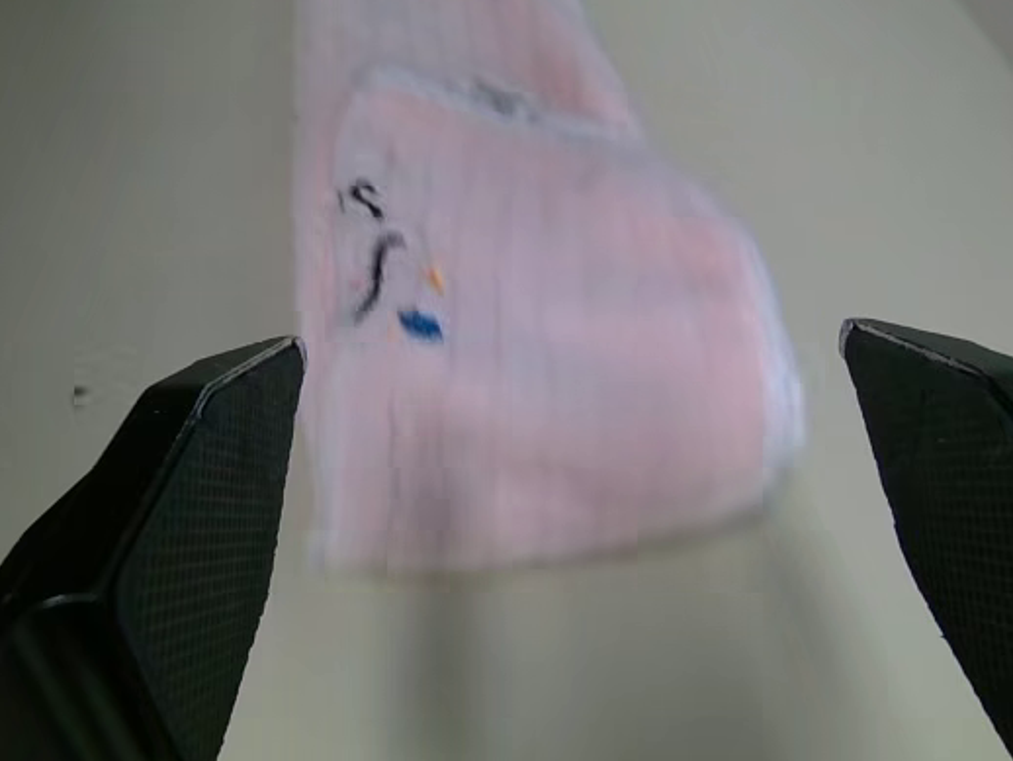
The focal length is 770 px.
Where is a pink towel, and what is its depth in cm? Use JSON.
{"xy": [554, 368], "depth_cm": 20.6}
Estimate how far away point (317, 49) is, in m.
0.28
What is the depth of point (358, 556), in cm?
17.5
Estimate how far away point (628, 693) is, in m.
0.17
